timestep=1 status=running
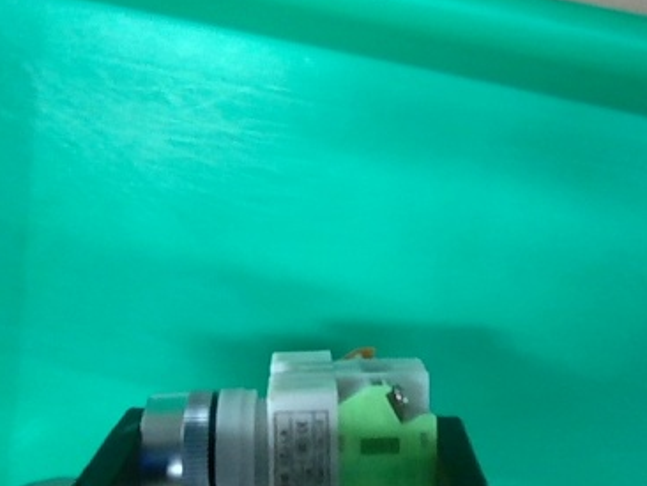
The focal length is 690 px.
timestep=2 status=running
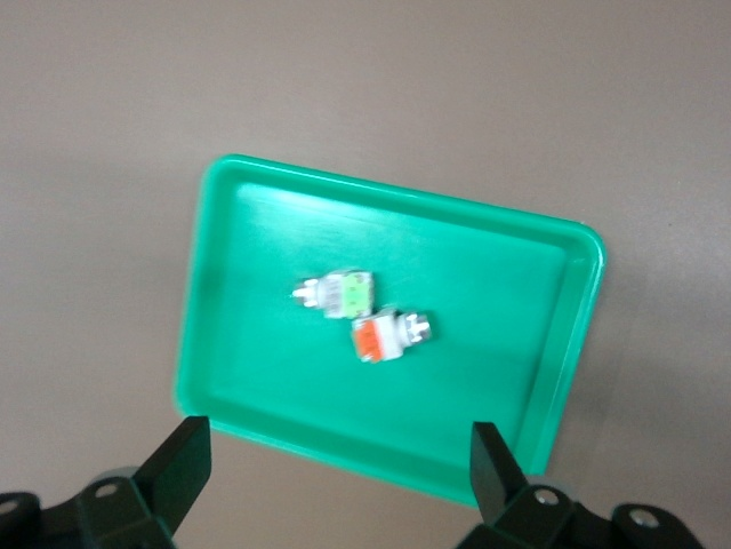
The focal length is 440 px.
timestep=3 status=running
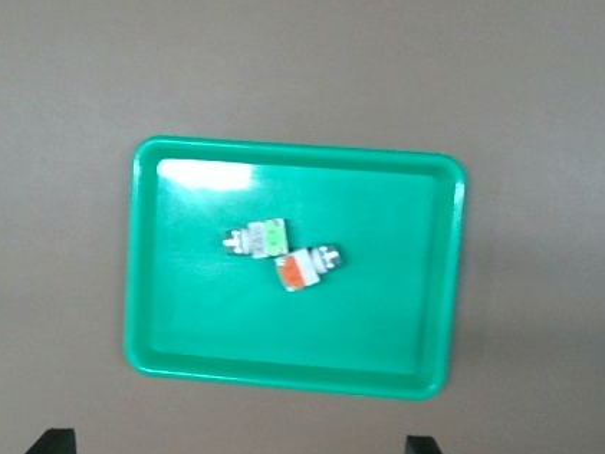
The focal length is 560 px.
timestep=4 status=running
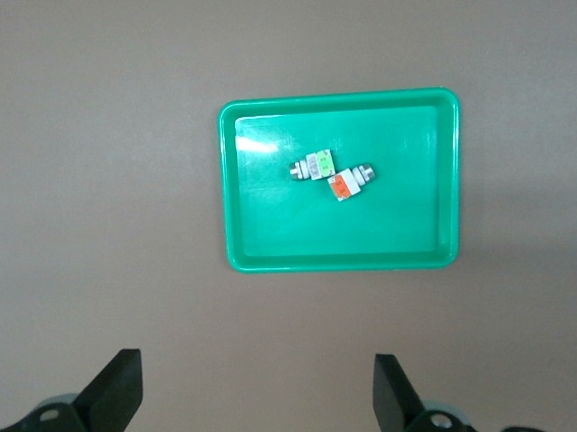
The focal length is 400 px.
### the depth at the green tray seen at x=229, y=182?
Around 58.3cm.

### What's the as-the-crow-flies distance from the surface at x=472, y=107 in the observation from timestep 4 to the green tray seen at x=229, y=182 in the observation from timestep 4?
Around 36.4cm.

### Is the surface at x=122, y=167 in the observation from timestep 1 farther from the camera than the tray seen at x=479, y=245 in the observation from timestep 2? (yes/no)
No.

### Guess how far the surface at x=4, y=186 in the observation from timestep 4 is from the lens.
Around 62.4cm.

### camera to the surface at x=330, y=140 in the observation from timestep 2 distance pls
Around 38.1cm.

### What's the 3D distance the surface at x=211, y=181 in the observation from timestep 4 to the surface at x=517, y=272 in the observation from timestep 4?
Around 48.2cm.

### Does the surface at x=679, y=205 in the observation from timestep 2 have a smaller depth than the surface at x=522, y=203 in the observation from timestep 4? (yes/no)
Yes.

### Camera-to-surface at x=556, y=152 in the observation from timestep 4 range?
Around 56.4cm.

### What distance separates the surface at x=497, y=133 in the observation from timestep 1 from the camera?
Around 16.9cm.

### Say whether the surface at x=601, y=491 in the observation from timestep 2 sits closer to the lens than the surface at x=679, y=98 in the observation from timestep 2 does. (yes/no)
No.

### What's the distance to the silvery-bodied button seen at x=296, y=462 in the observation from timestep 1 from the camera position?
Around 13.6cm.

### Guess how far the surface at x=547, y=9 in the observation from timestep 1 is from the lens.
Around 13.7cm.

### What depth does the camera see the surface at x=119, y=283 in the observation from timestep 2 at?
Around 43.3cm.

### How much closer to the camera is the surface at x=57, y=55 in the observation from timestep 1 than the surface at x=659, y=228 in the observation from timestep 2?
16.8cm.

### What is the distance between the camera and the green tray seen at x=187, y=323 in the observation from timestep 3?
Around 59.7cm.

